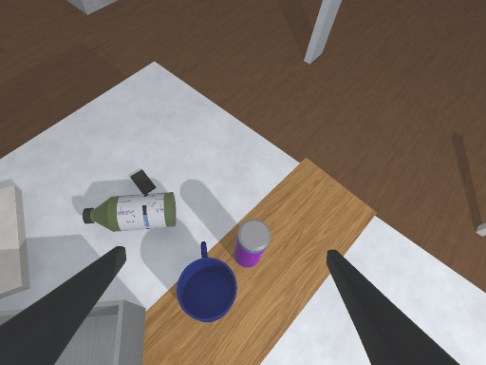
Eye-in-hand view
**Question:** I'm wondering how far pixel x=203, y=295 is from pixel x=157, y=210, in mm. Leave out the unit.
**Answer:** 180

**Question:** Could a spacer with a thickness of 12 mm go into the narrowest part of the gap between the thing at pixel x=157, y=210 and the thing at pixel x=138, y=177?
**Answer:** yes

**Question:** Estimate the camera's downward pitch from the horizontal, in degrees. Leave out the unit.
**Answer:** 61

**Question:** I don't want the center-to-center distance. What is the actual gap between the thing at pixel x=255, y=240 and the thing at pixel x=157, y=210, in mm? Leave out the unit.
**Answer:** 126

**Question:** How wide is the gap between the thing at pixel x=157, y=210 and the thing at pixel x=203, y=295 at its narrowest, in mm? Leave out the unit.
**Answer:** 69

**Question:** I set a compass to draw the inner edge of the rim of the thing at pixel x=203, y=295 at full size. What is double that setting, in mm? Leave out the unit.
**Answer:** 88

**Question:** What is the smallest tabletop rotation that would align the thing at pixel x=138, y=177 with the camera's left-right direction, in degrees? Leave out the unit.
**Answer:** 50

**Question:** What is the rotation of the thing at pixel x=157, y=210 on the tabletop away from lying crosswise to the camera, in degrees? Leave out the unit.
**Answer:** 7

